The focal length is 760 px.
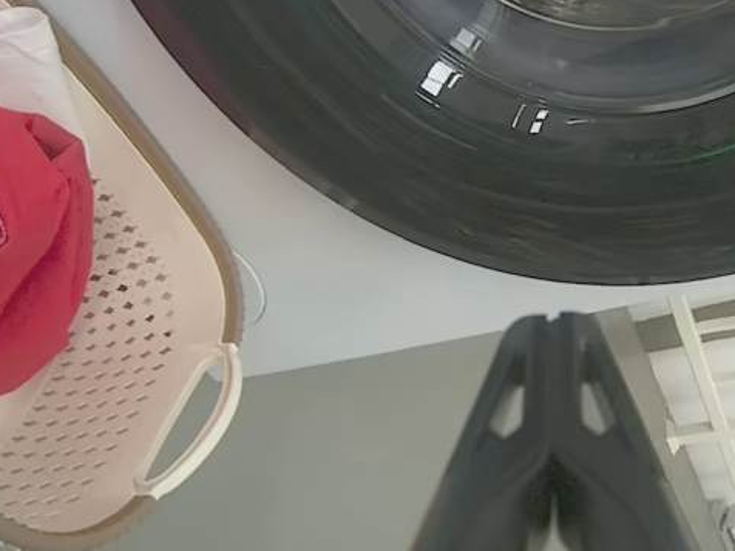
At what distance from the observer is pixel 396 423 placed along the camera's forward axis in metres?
1.024

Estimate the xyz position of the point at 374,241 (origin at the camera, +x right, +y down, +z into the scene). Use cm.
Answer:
(0.7, -2.4, 54.8)

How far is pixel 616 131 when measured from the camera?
15.98 inches

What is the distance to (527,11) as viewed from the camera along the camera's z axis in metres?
0.427

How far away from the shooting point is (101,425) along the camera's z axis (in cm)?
53.2

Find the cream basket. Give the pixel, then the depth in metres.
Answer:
[90,414], 0.550 metres

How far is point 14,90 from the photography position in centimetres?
46.4

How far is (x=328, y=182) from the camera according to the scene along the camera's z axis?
0.453 m

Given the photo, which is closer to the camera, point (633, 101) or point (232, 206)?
point (633, 101)

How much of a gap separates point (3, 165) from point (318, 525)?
1.884ft

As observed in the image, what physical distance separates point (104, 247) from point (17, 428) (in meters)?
0.131

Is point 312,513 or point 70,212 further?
point 312,513

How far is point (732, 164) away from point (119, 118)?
1.251ft

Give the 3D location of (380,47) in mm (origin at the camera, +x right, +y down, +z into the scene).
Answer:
(8, -124, 415)

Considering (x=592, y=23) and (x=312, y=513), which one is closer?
(x=592, y=23)

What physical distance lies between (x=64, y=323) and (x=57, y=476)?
0.094 meters

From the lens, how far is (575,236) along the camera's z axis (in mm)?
435

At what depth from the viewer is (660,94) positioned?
0.399m
